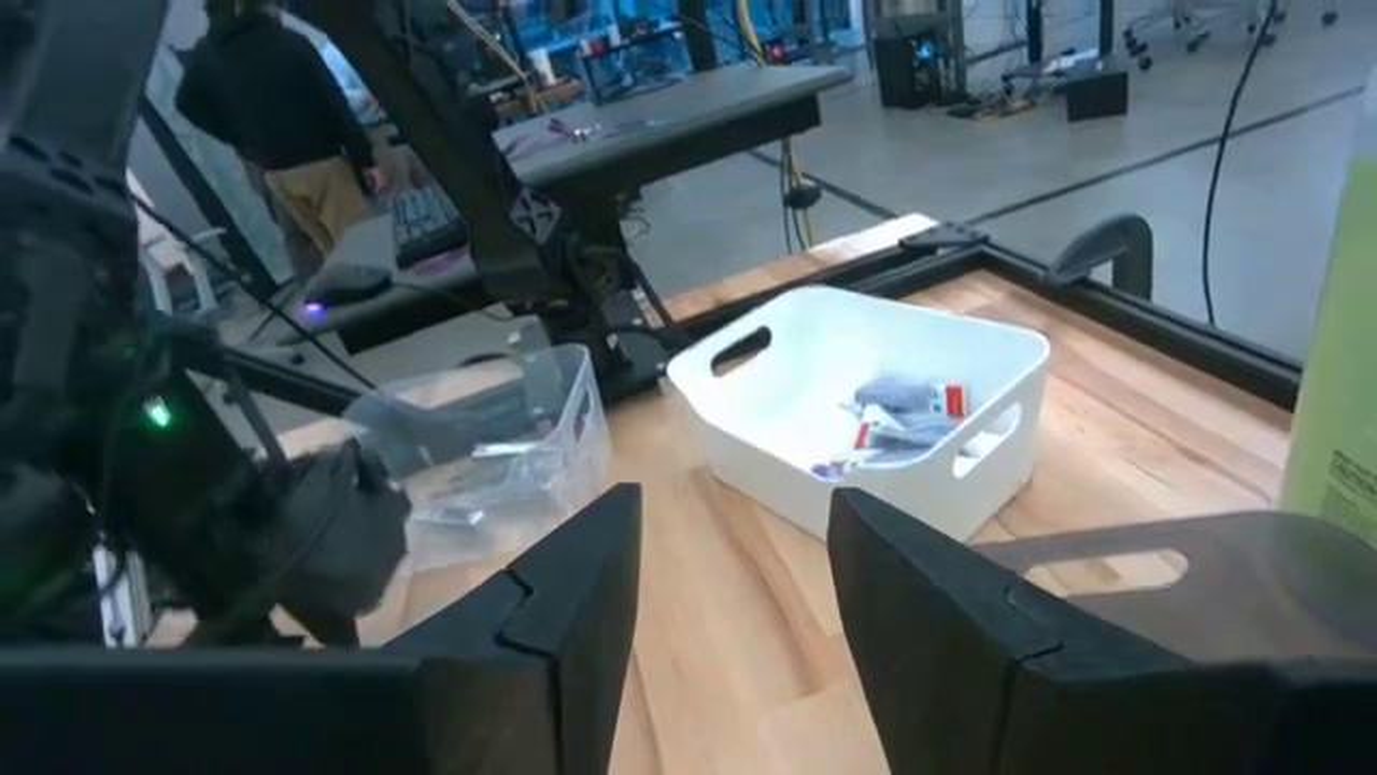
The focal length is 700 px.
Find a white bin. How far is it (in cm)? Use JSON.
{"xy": [848, 336], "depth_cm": 46.1}
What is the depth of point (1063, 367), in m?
0.48
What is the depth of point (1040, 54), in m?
4.31
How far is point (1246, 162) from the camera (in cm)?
271.7
